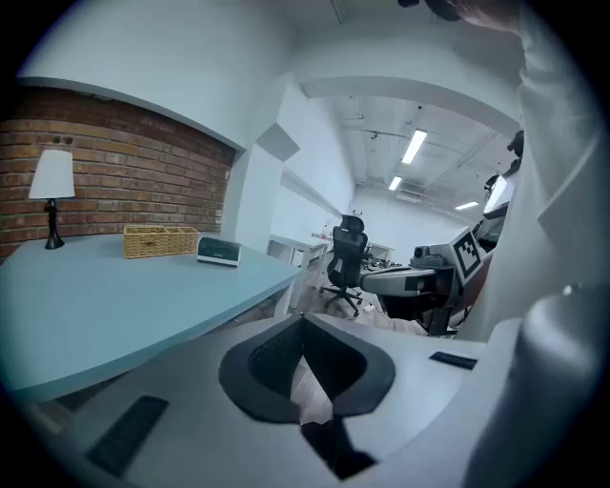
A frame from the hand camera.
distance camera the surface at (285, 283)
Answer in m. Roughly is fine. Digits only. 0.6
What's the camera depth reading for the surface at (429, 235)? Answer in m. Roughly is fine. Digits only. 4.0
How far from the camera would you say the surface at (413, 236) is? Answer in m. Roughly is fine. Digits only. 4.3
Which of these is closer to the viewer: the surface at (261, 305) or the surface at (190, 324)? surface at (190, 324)
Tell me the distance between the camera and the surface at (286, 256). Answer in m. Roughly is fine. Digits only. 2.3
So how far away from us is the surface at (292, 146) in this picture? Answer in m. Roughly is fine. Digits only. 1.1
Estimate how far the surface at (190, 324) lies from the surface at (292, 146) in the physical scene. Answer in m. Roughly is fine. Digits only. 1.3
